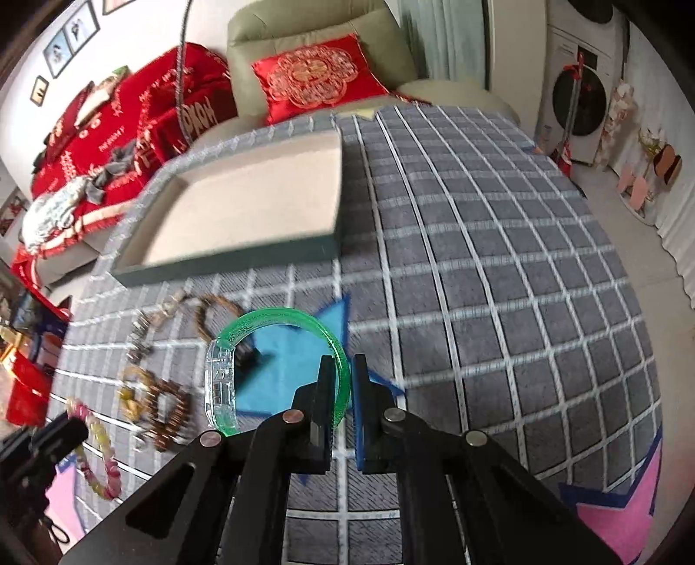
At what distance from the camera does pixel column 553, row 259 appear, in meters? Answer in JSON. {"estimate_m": 0.18}
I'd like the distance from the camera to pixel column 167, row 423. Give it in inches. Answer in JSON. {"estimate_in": 6}
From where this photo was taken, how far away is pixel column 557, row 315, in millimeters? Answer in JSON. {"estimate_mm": 159}
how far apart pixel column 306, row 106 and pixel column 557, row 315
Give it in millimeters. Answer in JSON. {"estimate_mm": 864}
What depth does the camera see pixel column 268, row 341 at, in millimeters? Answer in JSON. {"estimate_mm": 195}
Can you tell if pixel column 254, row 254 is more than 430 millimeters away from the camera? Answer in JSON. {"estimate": false}
